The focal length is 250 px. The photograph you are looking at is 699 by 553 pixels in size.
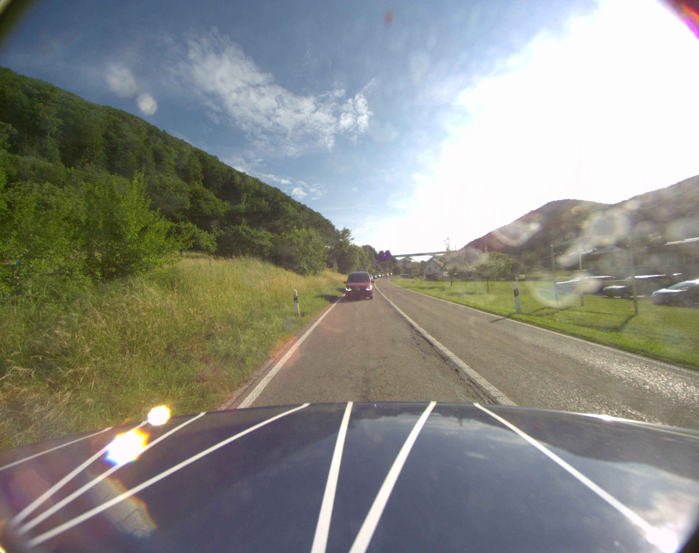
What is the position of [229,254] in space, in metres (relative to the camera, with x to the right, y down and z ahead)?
(-22.61, -4.65, 45.72)

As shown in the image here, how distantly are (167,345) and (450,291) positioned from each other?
74.8 ft

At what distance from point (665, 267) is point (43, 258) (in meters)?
52.3

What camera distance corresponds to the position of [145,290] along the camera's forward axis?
679 centimetres

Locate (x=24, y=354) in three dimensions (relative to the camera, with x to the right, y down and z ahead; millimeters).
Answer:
(-4682, 1074, 3524)

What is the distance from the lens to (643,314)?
38.0 feet

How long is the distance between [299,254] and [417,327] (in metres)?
22.1

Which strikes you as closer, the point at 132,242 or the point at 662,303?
the point at 132,242

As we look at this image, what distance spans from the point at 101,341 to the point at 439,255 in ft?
116

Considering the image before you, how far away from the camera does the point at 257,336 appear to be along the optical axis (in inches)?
245

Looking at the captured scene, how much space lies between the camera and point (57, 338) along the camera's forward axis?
14.7 ft

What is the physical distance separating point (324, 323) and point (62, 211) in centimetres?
736

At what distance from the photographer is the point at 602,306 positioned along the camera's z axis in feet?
49.0

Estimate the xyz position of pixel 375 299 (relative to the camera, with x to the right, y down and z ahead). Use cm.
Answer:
(165, 132, 1645)

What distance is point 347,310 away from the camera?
11.6m

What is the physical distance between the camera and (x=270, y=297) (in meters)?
11.6

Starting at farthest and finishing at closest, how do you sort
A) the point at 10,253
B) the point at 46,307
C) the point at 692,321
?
1. the point at 692,321
2. the point at 46,307
3. the point at 10,253

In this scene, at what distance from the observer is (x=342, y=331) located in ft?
24.1

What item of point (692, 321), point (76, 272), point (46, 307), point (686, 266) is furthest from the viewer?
point (686, 266)

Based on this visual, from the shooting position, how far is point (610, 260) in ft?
133

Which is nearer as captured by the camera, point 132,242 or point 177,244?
point 132,242

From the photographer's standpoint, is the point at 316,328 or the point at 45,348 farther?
the point at 316,328

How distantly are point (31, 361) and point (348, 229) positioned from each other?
66.9 metres
